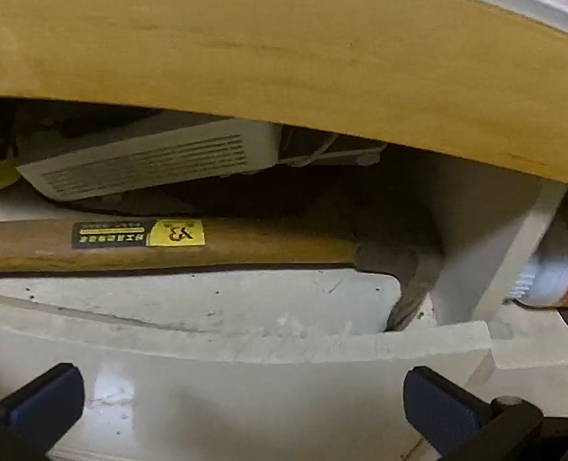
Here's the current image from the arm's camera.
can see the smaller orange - false
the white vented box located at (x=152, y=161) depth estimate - 244 millimeters
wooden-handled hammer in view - true
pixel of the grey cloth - not in view
